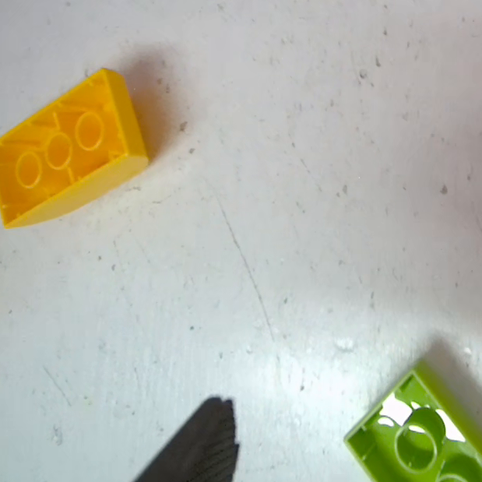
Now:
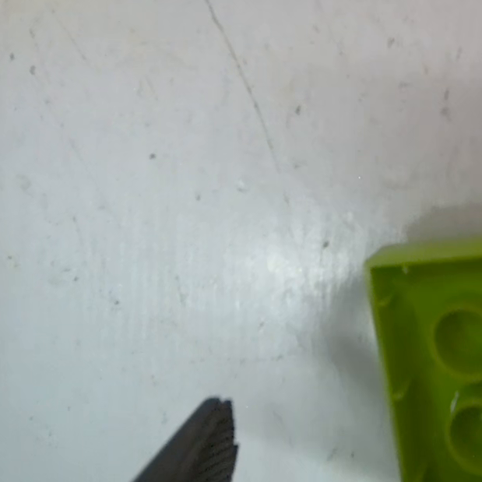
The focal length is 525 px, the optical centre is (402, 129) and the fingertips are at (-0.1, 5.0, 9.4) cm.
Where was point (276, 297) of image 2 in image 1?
[270, 424]
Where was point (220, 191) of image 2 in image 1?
[235, 352]
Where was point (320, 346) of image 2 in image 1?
[298, 458]
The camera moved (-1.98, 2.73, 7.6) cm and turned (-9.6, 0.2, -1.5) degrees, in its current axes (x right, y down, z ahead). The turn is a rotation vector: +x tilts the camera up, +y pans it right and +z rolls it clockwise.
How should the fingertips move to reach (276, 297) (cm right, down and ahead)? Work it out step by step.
Same point in image 1: (270, 424)
Lens distortion: small, but non-square pixels can throw off triangulation
Depth: about 11.7 cm
Right of the camera: about -2.8 cm
Down from the camera: about 3.5 cm
From the fingertips = (right, down, depth) - fingertips = (-2.8, 3.5, 11.7) - (-0.1, 5.0, 9.4) = (-2.7, -1.5, 2.3) cm
Would closing now pinch that exact spot? no
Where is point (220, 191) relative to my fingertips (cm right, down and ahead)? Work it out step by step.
Same point in image 1: (235, 352)
Lens distortion: small, but non-square pixels can throw off triangulation
Depth: about 12.0 cm
Right of the camera = (x - centre x) * depth / focal length = (220 - 402) * 12.0 / 525 = -4.2 cm
Down from the camera = (y - centre y) * depth / focal length = (191 - 129) * 12.0 / 525 = 1.4 cm
From the fingertips = (right, down, depth) - fingertips = (-4.2, 1.4, 12.0) - (-0.1, 5.0, 9.4) = (-4.1, -3.6, 2.6) cm
Would closing now pinch that exact spot? no
